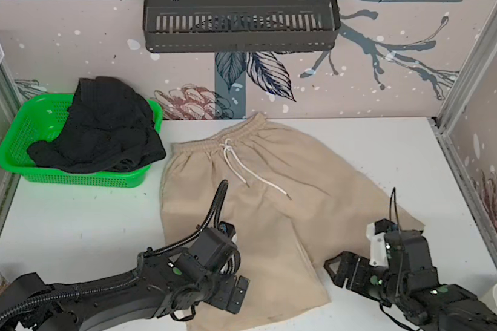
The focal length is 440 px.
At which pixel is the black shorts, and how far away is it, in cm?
(109, 127), 114.2 cm
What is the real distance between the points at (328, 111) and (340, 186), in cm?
25.9
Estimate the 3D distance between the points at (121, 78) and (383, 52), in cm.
67.3
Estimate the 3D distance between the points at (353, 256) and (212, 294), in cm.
26.5
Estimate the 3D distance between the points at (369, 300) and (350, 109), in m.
0.603
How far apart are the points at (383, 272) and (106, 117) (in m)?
0.748
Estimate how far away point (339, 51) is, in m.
1.100
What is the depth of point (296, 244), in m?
0.942
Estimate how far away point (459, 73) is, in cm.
114.2
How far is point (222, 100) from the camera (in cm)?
121.8
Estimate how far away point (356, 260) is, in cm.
79.2
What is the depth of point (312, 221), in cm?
100.4
